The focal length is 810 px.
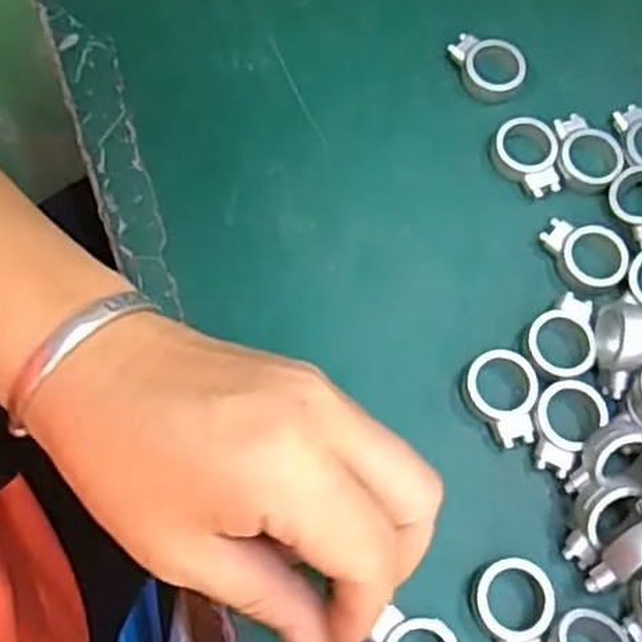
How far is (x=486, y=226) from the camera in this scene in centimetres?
32.4

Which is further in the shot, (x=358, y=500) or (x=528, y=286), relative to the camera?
(x=528, y=286)

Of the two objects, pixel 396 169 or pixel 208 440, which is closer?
pixel 208 440

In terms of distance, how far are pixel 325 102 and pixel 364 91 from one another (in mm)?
18

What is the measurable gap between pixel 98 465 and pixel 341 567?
6.9cm

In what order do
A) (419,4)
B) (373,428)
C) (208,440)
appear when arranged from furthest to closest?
(419,4) > (373,428) > (208,440)

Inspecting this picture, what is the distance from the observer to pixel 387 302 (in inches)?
12.16

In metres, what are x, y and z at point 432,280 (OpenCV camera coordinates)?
(0.044, -0.016, 0.315)

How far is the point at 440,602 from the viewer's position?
0.279m

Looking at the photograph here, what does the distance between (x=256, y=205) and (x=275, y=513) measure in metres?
0.147

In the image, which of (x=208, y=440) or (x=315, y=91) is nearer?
(x=208, y=440)

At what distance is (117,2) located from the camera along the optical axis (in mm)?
350

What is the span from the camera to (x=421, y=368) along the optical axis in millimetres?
301

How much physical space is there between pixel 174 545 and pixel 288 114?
0.602 feet

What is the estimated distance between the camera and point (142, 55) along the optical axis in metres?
0.340

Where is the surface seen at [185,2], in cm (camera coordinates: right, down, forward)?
(-5.9, -14.0, 35.0)

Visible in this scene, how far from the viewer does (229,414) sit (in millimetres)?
212

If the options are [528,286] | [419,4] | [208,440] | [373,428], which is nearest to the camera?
[208,440]

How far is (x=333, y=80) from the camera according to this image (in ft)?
1.103

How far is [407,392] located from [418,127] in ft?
0.370

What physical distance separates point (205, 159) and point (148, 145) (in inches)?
0.94

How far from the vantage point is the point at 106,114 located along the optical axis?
33.0 centimetres

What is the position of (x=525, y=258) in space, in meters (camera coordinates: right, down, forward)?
(0.081, -0.025, 0.319)
